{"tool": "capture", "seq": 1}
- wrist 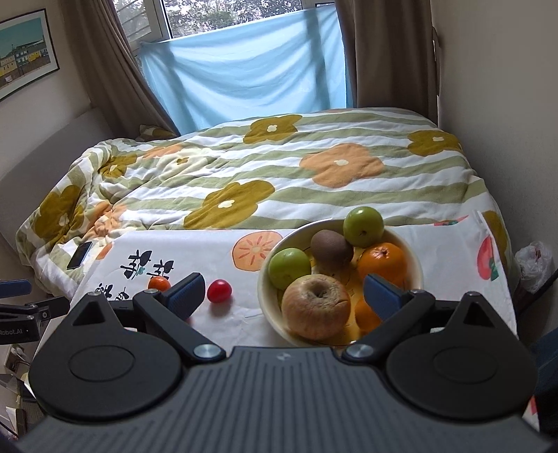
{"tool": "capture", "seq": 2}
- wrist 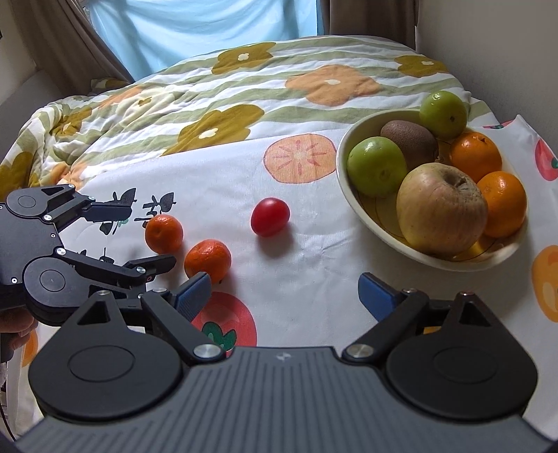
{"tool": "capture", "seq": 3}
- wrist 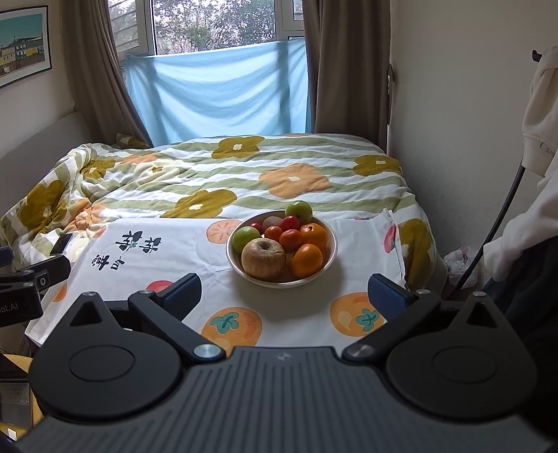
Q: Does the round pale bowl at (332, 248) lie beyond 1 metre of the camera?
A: no
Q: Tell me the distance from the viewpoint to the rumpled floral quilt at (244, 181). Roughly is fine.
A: about 1.08 metres
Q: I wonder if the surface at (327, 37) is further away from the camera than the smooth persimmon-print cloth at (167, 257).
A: yes
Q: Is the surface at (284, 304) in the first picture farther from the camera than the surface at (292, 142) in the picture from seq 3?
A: no
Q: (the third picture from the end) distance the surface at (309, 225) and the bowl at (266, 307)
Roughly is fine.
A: about 0.14 metres
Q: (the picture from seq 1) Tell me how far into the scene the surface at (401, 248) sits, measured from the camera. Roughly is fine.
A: about 0.31 metres
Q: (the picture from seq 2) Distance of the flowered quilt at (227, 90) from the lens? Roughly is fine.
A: about 0.79 metres
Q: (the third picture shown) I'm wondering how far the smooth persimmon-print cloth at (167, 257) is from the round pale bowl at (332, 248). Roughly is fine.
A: about 0.33 metres
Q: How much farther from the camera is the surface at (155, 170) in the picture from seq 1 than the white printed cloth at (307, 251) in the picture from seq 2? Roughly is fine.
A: 0.90 metres
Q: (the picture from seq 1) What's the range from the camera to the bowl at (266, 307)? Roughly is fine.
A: about 0.28 metres
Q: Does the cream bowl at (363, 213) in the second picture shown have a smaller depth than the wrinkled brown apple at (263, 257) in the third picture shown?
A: yes
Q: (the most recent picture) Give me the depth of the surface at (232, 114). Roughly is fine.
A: about 1.68 metres
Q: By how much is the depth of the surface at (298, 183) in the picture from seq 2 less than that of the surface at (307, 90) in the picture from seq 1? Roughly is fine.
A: 1.21 metres
